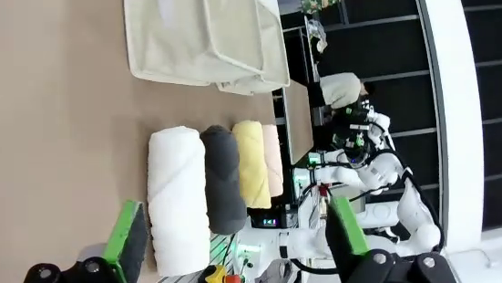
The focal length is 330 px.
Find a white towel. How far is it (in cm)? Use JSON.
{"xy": [176, 173], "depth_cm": 44.1}
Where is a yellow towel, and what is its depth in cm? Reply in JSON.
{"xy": [247, 131], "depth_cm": 78.9}
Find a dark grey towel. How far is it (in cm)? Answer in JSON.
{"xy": [227, 209], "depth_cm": 59.6}
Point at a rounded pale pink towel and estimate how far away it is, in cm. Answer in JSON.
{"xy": [273, 134], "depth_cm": 96.1}
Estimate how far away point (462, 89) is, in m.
3.420
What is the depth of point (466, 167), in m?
3.449
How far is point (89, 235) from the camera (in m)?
0.348
